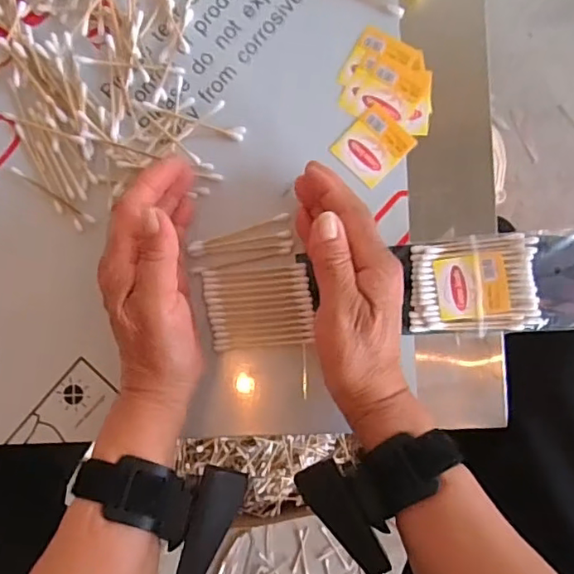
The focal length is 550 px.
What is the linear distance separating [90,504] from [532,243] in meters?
0.312

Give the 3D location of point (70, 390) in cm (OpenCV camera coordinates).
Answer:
(-15.2, 7.3, 37.7)

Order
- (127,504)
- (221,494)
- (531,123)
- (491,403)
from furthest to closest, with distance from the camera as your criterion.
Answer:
(531,123), (491,403), (221,494), (127,504)

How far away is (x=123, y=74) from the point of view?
395 millimetres

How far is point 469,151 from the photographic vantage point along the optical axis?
0.385 meters

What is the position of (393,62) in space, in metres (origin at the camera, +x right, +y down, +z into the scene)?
(0.071, -0.148, 0.394)

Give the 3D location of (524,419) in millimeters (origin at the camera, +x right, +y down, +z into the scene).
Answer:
(155, 88, 363)

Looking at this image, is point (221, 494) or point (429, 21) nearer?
point (221, 494)

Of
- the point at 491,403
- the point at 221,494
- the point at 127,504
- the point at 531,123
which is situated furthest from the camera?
the point at 531,123

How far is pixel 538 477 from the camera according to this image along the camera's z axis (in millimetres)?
342

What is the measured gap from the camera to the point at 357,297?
11.93 inches

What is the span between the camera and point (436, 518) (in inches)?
10.92

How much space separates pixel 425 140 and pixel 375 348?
0.164 meters

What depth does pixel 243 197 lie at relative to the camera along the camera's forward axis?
0.389 m

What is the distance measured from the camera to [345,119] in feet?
1.288

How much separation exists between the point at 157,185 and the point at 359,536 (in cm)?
24.0

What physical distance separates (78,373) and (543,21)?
0.832 metres

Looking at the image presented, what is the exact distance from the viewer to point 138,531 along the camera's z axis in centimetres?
28.3

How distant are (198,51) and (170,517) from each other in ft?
1.016

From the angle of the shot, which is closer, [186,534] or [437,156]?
[186,534]

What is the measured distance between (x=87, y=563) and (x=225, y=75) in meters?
0.321

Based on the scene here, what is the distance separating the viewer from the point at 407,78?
1.288ft

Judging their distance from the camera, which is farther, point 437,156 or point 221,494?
point 437,156
